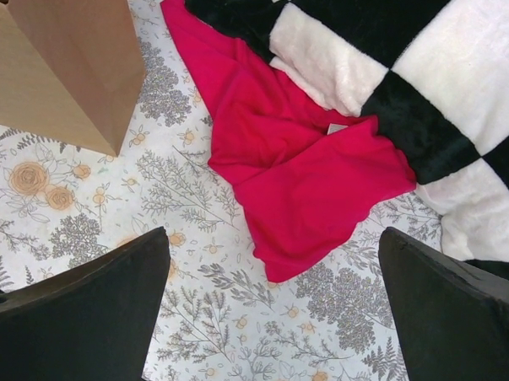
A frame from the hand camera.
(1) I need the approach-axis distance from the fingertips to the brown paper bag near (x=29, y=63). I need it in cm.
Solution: The axial distance from the jaws to the brown paper bag is 12.3 centimeters.
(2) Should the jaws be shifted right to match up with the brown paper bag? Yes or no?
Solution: No
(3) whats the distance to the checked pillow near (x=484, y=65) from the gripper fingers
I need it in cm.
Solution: The separation between the fingertips and the checked pillow measures 35.9 centimeters.
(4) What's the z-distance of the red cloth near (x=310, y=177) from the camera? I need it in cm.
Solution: Seen from the camera, the red cloth lies at a depth of 48.0 centimeters.
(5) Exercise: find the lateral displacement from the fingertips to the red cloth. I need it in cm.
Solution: The off-center distance of the red cloth from the gripper centerline is 4.6 centimeters right.
